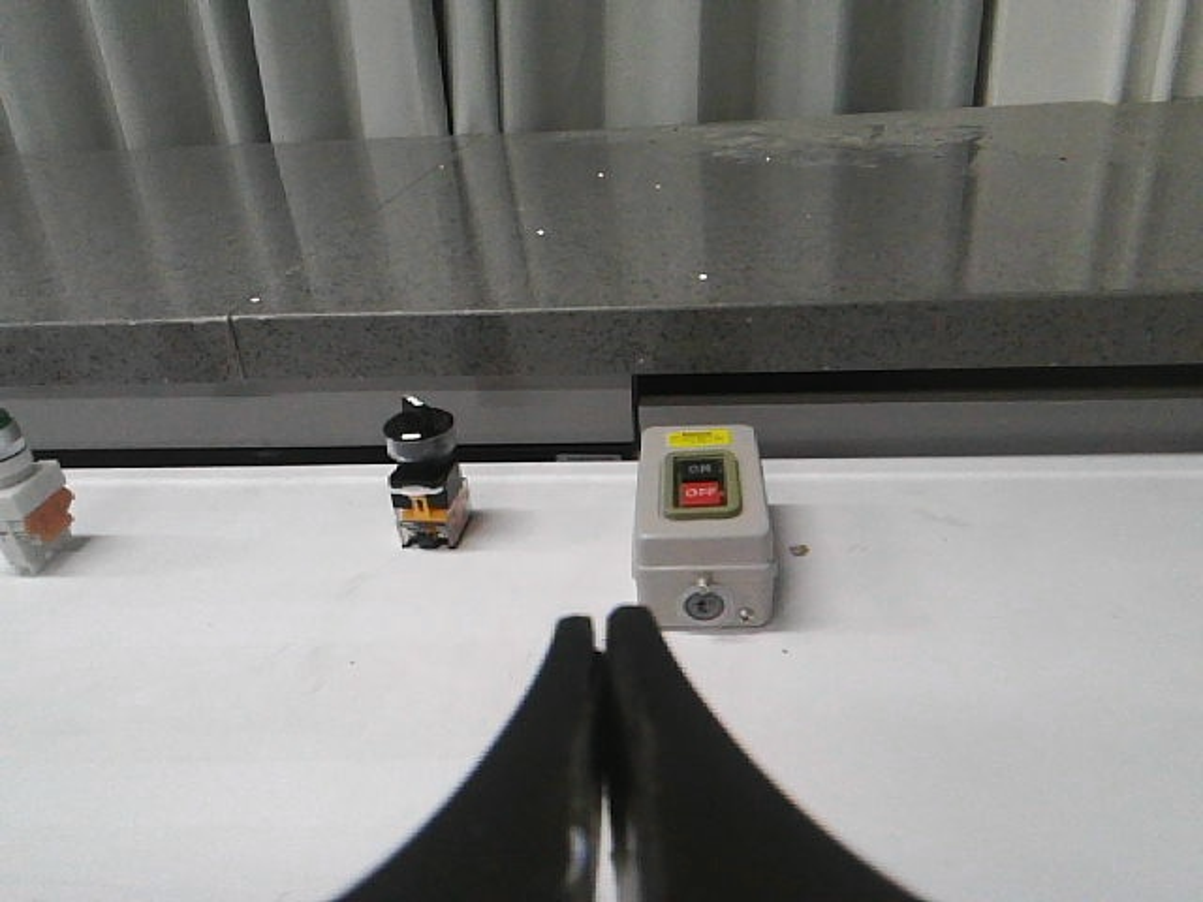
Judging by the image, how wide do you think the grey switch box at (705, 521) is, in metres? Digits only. 0.057
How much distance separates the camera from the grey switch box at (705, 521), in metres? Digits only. 0.385
